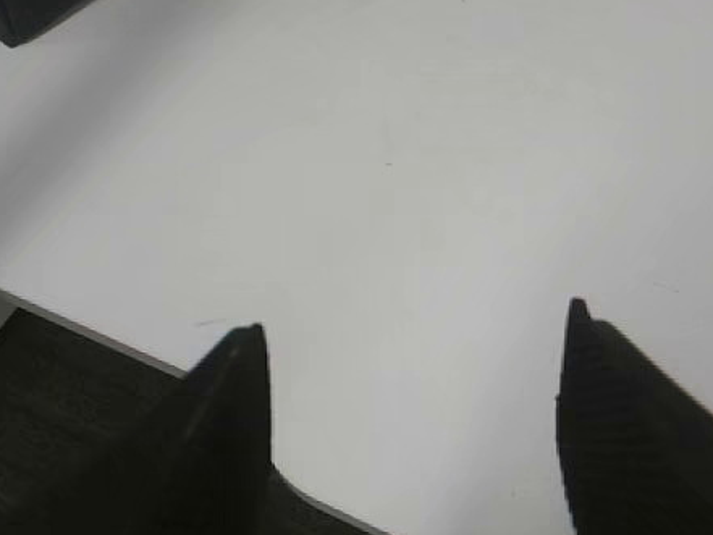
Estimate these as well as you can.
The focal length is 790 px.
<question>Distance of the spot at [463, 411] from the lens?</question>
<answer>14.0 inches</answer>
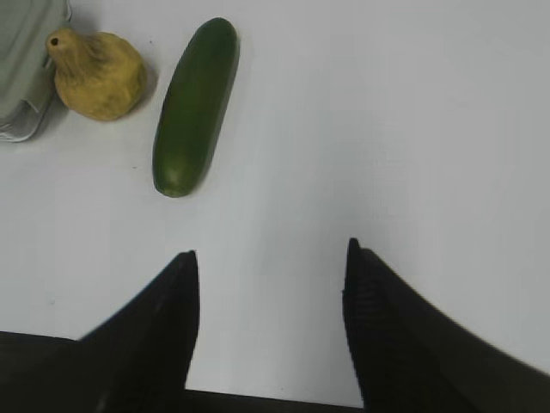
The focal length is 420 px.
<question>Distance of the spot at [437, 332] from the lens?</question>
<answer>3.1 inches</answer>
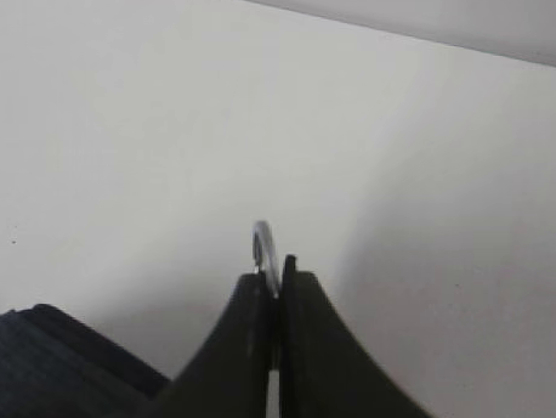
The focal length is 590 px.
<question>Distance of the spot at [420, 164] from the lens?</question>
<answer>10.1 inches</answer>
